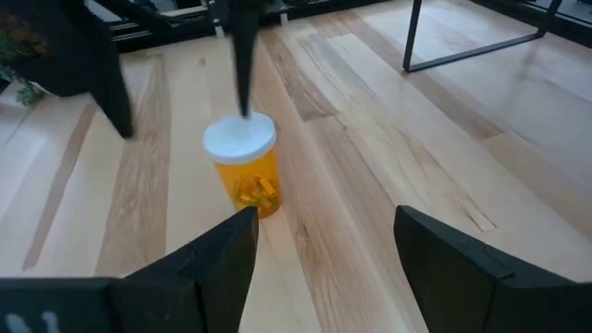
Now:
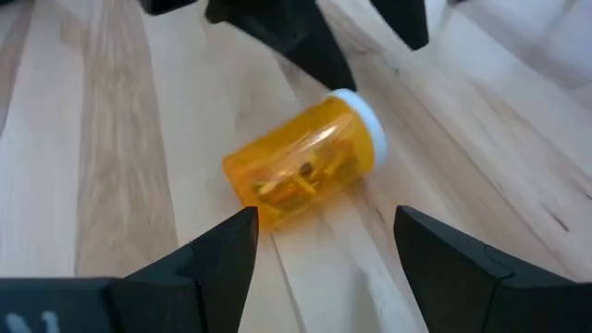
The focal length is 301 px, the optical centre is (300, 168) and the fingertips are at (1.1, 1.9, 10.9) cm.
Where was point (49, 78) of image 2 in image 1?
[103, 142]
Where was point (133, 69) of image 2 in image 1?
[158, 132]
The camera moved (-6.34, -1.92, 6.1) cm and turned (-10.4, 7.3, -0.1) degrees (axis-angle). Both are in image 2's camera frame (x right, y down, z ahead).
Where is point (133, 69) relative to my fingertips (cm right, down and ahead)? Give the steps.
In image 1: (158, 132)
Lens distortion: small
Without the rotation = (158, 132) rotated by (10.4, -7.3, 0.1) degrees = (101, 69)
Disparity in x = 101 - 133 = -32 px
Pixels from centre = 101 - 300 = -199 px
Depth = (focal length × move right - pixels from centre × move ahead) / disparity = (301 × (-6.34) - (-199) × 6.1) / (-32) = (-1908.34 - (-1213.9)) / (-32) = -694.44 / (-32) = 21.7 cm
Right of the camera ≈ -12.2 cm
Down from the camera ≈ -7.2 cm
Offset = (right, down, depth) - fingertips = (-12.2, -7.2, 21.7) - (1.1, 1.9, 10.9) = (-13.3, -9.1, 10.8) cm
Between the fingers? no
